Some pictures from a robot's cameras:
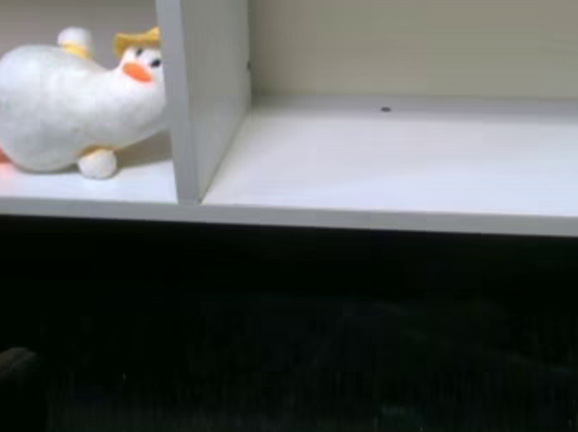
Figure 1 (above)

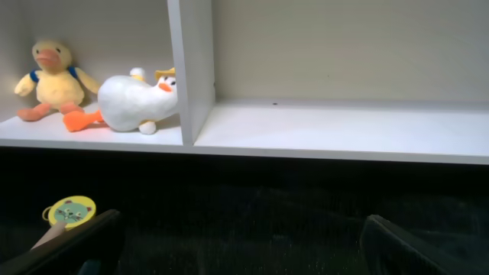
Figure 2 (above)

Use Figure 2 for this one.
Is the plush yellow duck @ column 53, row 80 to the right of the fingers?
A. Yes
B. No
B
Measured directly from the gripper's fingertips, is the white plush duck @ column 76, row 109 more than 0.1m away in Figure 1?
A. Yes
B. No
A
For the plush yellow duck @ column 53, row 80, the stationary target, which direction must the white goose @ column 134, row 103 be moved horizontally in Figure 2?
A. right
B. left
B
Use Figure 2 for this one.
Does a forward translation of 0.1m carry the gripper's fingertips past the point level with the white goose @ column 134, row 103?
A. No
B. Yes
A
